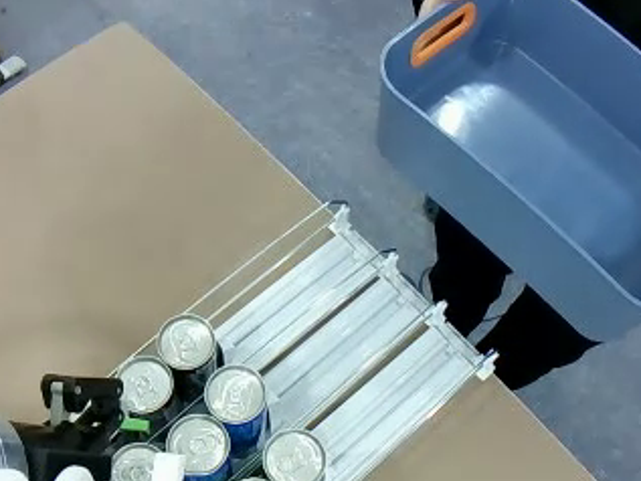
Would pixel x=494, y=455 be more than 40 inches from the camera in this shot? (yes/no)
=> no
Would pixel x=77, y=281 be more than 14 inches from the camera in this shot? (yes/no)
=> yes
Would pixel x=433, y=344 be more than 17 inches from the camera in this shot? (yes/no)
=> yes
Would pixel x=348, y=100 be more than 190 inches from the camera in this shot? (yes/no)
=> no
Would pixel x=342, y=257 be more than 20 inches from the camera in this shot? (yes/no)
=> yes
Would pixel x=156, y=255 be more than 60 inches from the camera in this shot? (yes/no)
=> no
